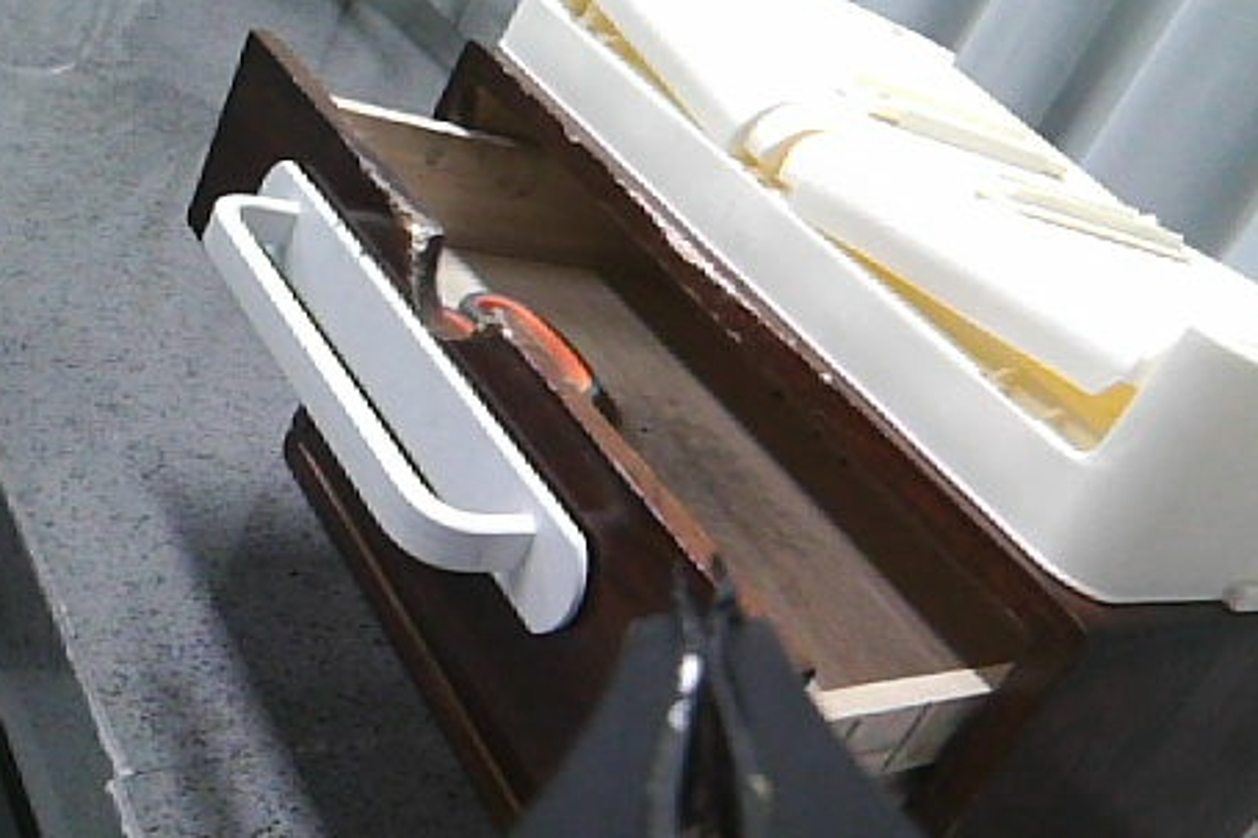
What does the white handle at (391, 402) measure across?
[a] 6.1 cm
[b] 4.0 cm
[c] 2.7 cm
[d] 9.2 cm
b
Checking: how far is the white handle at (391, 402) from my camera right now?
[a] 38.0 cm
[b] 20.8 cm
a
